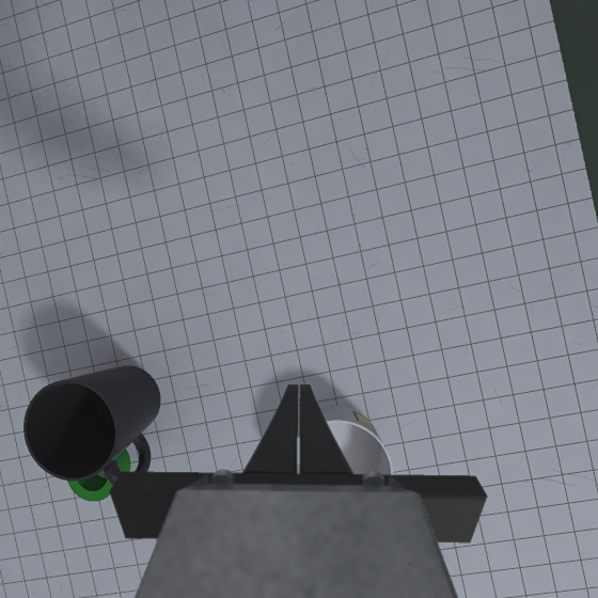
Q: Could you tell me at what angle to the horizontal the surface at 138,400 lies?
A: About 85 deg.
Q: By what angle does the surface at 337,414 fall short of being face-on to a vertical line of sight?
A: About 87 deg.
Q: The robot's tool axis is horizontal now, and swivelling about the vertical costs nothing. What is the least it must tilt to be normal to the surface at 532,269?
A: About 90 deg.
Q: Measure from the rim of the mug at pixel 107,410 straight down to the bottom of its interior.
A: About 6cm.
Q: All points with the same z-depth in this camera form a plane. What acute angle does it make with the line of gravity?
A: About 85 deg.
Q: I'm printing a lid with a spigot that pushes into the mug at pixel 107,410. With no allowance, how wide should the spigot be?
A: About 7cm.
